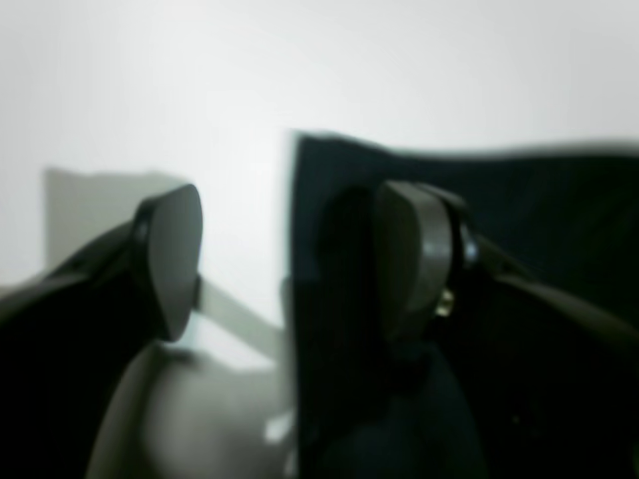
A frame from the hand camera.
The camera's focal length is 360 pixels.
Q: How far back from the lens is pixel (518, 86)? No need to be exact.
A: Around 167 mm
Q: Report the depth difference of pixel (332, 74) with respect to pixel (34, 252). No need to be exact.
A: Around 24 mm
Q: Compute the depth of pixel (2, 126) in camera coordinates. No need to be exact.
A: Around 119 mm
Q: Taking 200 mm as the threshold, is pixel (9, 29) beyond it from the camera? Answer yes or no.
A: No
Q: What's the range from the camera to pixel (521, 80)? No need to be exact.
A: Around 168 mm
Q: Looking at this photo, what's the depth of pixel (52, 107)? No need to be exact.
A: Around 123 mm
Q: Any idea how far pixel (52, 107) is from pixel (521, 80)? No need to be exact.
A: Around 192 mm
